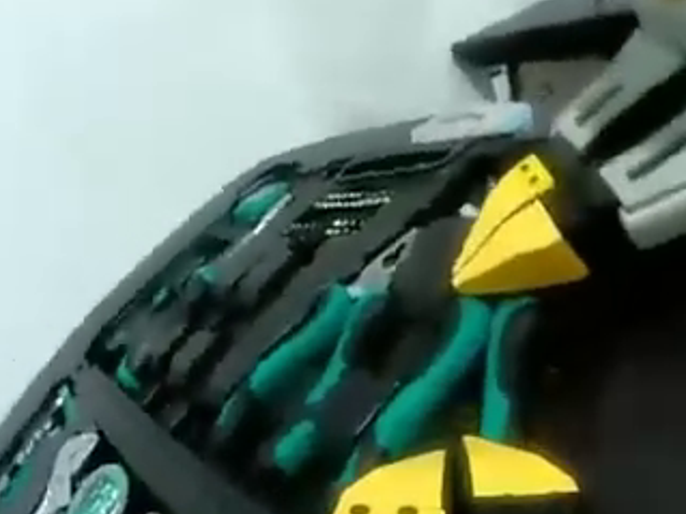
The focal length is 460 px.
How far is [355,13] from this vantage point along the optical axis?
2.955 feet

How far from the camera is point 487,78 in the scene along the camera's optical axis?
1.229 metres

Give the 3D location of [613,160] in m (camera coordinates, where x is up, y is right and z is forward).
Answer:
(0.034, 0.090, 0.131)

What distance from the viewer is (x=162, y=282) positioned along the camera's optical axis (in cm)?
40.0

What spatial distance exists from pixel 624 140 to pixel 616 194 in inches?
1.32

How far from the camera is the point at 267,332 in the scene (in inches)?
9.31

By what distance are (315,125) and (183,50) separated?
0.308 meters

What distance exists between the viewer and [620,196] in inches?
4.82

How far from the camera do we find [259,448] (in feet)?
0.567

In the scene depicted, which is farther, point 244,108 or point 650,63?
point 244,108

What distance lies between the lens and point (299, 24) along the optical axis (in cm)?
80.8

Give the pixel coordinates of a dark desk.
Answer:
(538, 87)

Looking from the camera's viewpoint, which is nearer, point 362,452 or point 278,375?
point 362,452

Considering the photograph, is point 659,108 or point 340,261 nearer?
point 659,108

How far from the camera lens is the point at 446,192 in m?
0.284

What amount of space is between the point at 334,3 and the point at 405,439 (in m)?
0.922

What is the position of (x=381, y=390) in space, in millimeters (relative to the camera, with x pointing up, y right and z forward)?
(-50, 13, 165)

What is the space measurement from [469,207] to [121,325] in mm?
308
